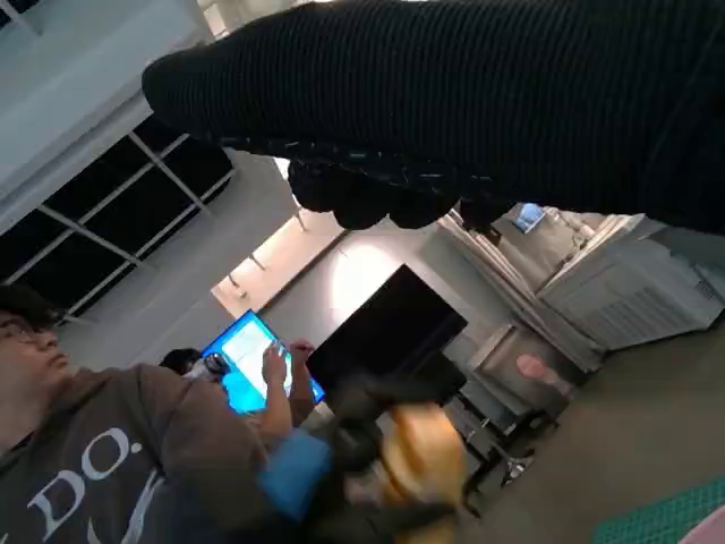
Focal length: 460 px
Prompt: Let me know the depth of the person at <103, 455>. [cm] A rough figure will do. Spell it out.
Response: fifty-two centimetres

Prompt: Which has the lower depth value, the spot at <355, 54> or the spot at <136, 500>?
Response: the spot at <355, 54>

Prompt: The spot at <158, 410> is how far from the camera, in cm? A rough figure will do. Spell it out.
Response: fifty-six centimetres

